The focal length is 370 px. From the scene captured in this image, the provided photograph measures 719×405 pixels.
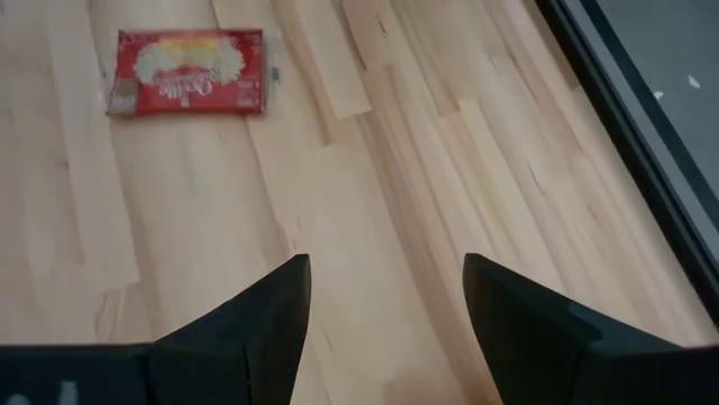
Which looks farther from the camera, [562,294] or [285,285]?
[562,294]

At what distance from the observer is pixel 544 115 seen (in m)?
0.426

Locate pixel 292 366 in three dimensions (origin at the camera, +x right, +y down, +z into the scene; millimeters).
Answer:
(-15, 37, 84)

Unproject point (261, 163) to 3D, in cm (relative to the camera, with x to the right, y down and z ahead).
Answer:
(-10.1, -4.4, 38.6)

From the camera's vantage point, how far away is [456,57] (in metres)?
0.439

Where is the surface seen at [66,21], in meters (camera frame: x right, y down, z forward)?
(-0.336, -0.213, 0.419)

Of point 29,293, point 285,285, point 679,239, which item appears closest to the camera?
point 285,285

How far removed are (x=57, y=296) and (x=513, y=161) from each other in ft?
1.577

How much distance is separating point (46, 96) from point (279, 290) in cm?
46.8

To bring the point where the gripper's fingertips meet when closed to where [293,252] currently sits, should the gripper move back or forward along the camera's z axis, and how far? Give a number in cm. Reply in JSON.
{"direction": "forward", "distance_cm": 25.4}

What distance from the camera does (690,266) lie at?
38.3 cm

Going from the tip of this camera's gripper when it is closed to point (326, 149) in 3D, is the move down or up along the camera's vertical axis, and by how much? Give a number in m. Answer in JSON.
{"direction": "up", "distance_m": 0.079}

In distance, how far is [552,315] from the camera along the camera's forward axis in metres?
0.068

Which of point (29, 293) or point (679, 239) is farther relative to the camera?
point (679, 239)

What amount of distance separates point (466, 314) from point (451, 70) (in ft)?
0.915

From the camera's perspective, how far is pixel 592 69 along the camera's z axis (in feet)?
1.414

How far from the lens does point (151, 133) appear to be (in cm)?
38.8

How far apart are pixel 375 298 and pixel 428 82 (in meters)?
0.254

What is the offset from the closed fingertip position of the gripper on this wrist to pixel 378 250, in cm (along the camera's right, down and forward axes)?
(1.2, 2.7, 26.0)

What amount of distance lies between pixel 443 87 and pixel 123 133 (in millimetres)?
359

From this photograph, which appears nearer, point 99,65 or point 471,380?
point 471,380

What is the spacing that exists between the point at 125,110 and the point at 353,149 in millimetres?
246

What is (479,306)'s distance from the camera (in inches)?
3.74

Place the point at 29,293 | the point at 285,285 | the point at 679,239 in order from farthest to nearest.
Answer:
1. the point at 679,239
2. the point at 29,293
3. the point at 285,285

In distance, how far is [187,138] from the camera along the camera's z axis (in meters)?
0.389

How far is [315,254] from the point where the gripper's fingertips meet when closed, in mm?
262

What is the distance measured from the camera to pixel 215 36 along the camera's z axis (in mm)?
412
